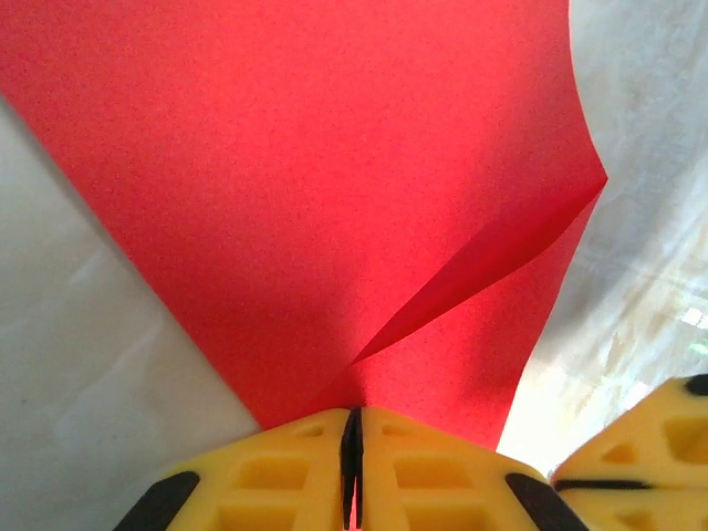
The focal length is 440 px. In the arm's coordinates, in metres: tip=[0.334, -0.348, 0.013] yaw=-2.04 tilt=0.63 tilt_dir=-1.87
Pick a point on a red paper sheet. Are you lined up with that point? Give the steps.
Red paper sheet: at (350, 187)
Spot straight below the gripper: (350, 428)
Offset right in the picture ≈ -0.002 m
Offset up in the picture ≈ 0.052 m
Picture right, in the arm's axes = (cos(yaw), sin(yaw)) = (cos(-2.04), sin(-2.04)) = (-0.452, -0.892)
Picture up, in the arm's axes = (-sin(yaw), cos(yaw)) = (0.892, -0.452)
Move = offset right * picture right + offset up * picture up = -0.002 * (-0.452, -0.892) + 0.052 * (0.892, -0.452) = (0.047, -0.022) m
Goal = tip + move = (0.334, -0.348) + (0.047, -0.022) = (0.381, -0.370) m
Distance to move = sqrt(0.047^2 + (-0.022)^2) = 0.052 m
Lined up (within 0.02 m)? 0.052 >= 0.02, so no
